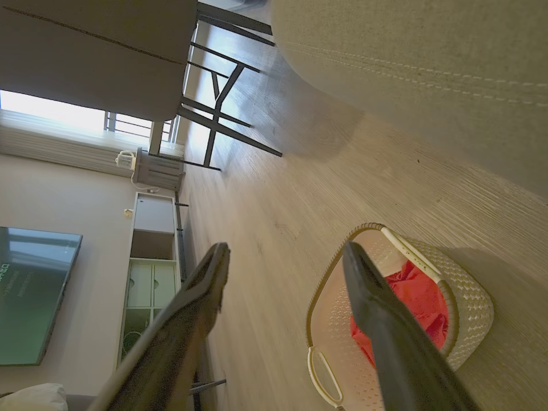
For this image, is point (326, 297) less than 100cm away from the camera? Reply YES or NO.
YES
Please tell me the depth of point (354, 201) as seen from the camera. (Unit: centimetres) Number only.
70.1
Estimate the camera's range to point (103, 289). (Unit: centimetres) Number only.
207.6
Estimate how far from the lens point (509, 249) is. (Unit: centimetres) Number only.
38.3
